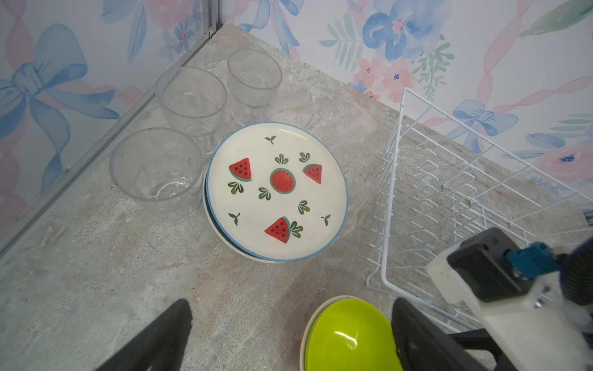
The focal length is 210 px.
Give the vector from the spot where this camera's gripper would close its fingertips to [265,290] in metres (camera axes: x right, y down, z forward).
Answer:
(-0.034, 0.074, 0.183)

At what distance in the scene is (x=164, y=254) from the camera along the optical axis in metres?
0.26

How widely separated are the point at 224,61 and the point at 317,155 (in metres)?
0.28

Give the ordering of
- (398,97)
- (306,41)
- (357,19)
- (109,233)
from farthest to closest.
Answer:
(398,97), (306,41), (357,19), (109,233)

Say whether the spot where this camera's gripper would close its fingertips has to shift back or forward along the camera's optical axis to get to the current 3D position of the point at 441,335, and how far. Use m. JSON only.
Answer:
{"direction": "back", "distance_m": 0.024}

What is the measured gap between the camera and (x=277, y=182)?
1.027ft

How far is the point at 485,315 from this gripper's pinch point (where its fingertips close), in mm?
132

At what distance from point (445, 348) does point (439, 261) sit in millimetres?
100

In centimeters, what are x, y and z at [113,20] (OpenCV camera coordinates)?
(-25.2, -22.5, 29.3)

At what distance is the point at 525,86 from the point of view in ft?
1.46

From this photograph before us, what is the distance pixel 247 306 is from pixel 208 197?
0.455 ft

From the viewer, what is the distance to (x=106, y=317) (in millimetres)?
221

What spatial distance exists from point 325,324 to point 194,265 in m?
0.17

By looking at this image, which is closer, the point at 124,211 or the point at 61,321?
the point at 61,321

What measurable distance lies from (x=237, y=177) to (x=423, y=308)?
1.096 feet

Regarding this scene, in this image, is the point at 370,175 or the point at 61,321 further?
the point at 370,175

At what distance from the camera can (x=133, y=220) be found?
26.7 cm

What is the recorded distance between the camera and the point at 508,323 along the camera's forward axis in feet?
0.42

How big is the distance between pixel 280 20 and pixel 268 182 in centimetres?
39.3

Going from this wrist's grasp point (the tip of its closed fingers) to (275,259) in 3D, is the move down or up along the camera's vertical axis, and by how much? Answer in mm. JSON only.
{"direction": "down", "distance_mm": 27}

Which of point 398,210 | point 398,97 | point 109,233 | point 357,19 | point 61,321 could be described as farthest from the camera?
point 398,97

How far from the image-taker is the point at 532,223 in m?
0.51

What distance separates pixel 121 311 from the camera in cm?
22.7

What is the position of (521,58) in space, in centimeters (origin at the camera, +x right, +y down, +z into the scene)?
(45.5, -24.5, 41.1)

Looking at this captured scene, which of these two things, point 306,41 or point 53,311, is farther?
point 306,41

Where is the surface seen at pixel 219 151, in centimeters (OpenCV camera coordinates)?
(-10.3, -5.1, 29.5)

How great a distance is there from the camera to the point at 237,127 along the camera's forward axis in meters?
0.38
